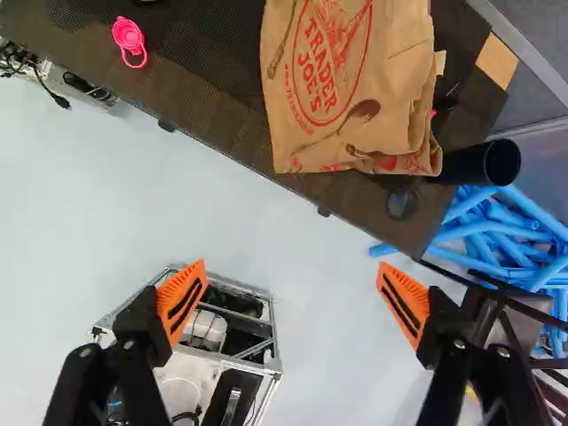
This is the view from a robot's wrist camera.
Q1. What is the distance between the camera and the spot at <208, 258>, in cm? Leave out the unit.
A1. 111.8

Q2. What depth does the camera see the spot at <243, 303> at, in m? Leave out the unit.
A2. 1.078

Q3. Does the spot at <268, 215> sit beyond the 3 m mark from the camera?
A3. no

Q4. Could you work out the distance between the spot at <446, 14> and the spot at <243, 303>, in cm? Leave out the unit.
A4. 125.9

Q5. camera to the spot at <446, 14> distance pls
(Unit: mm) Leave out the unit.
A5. 489

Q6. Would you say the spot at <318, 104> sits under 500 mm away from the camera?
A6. yes

